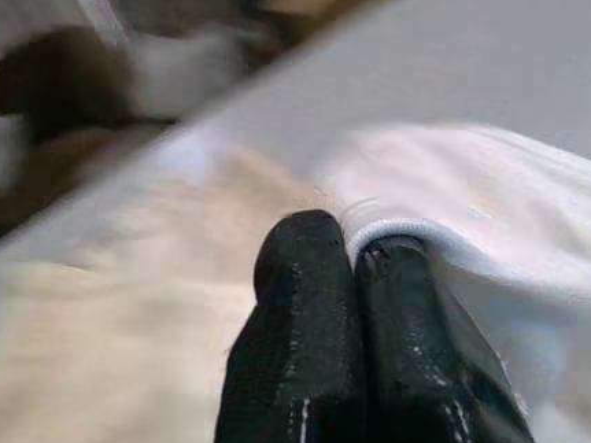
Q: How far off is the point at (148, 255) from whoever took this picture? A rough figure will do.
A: 40 cm
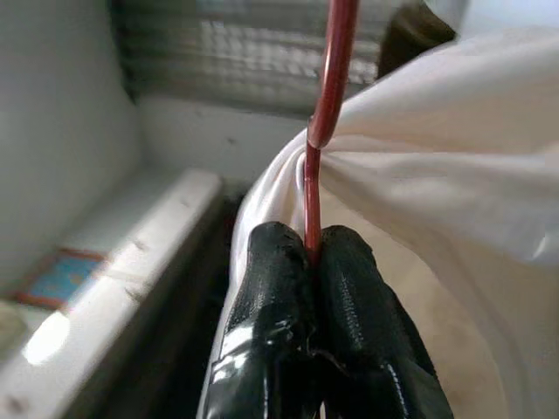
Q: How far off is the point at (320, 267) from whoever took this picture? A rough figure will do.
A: 8 cm
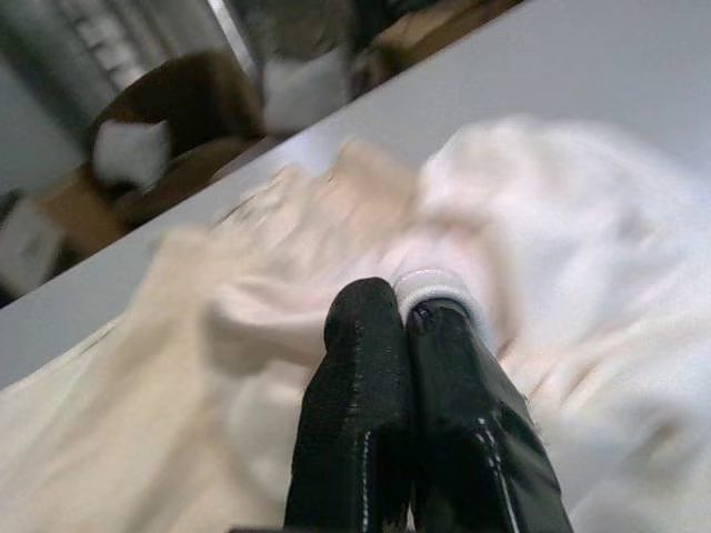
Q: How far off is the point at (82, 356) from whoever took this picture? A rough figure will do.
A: 39 cm
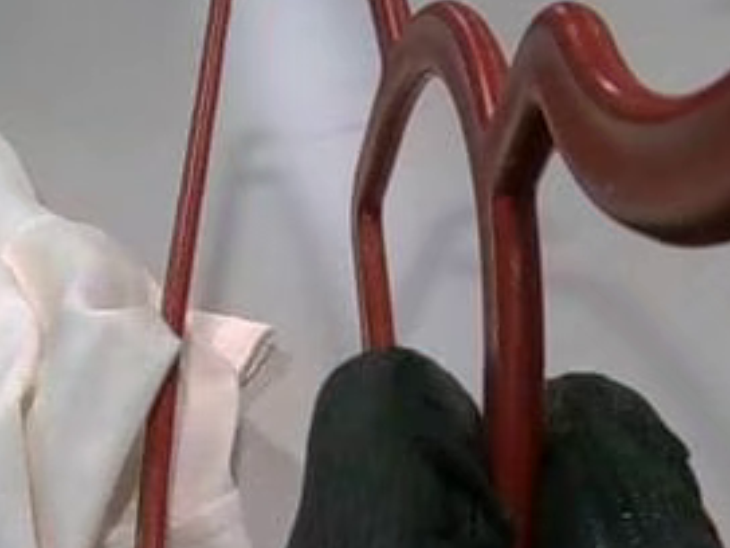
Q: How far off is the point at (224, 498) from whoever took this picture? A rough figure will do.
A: 19 cm
